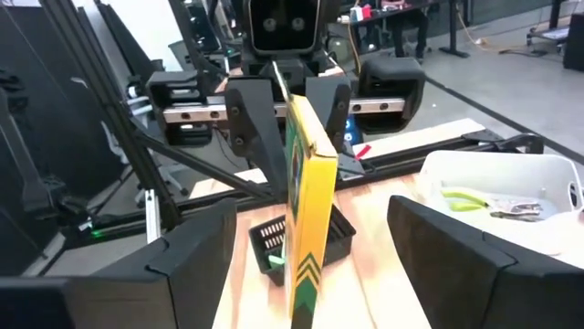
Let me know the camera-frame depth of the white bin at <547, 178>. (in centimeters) 44.9
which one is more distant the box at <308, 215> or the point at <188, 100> point at <188, 100>
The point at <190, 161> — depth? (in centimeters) 60.5
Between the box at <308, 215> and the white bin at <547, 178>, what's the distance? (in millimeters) 522
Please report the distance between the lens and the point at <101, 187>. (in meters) 2.966
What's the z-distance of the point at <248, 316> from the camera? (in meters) 0.435
